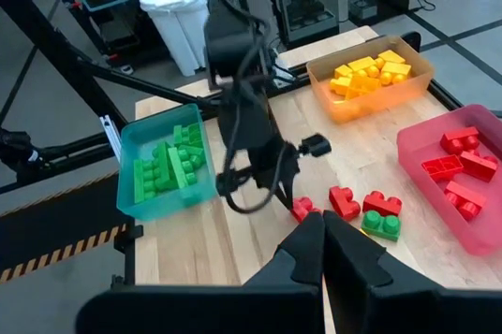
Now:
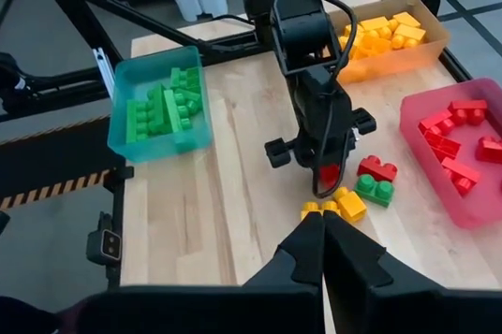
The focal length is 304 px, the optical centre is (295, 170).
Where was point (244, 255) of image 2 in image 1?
hidden
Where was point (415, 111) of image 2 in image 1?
[411, 143]
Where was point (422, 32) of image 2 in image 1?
[408, 67]
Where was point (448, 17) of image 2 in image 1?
[432, 45]
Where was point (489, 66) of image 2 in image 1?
[479, 86]
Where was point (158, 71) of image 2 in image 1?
[161, 130]
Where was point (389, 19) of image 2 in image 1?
[374, 58]
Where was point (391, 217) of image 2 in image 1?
[402, 251]
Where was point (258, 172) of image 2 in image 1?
[265, 219]
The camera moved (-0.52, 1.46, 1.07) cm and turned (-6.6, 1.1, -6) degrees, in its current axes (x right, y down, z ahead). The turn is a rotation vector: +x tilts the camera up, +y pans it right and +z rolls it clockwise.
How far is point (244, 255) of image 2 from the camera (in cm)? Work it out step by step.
Match in image 1: hidden, so can't triangulate
Depth by eye ≈ 49.1 cm
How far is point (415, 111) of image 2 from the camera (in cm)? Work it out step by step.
Match in image 1: (411, 143)
Lens distortion: small
Without the rotation = (411, 143) rotated by (6.6, -1.1, 6) degrees = (410, 120)
Disparity in y = 120 - 111 = 9 px, too small to triangulate
Depth by eye ≈ 58.0 cm
